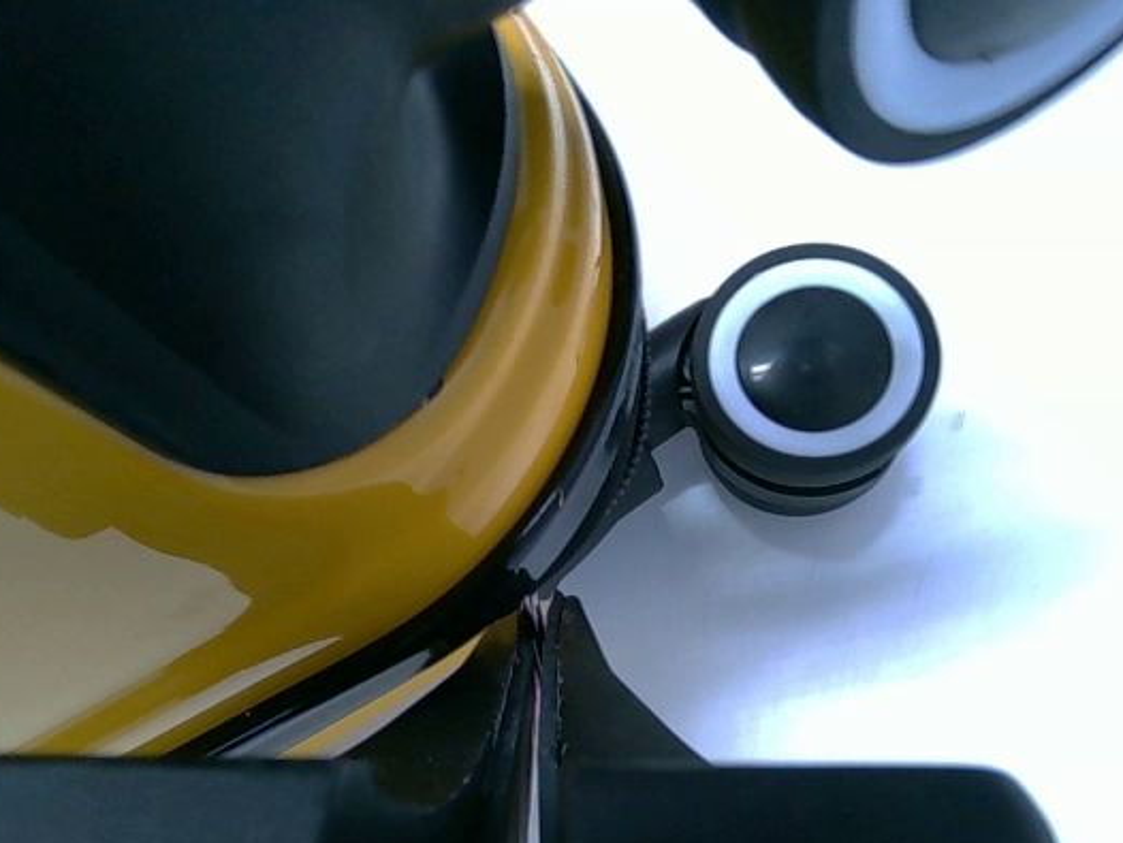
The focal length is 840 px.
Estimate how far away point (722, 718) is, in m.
0.21
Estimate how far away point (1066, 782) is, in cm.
18.8
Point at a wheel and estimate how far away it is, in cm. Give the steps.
Position in the image: (816, 374)
Endpoints: (814, 246), (814, 513)
Size in pixels = 513 - 246 = 267 px
Actual size ≈ 6.2 cm
Distance from the camera = focal length * actual size / size in pixels = 840 * 6.2 / 267 = 19.5 cm
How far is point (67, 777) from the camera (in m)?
0.03
